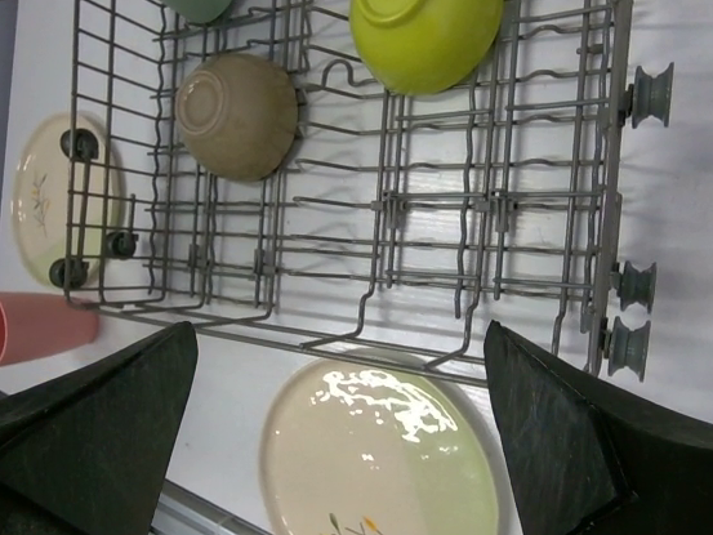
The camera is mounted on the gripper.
The width of the tan bowl at column 237, row 98 is 9.8 cm.
Judging by eye, the coral-pink cup at column 14, row 328 is 49.2 cm from the camera.
The straight-line distance between the coral-pink cup at column 14, row 328 and the tan bowl at column 237, row 98 is 32.3 cm.
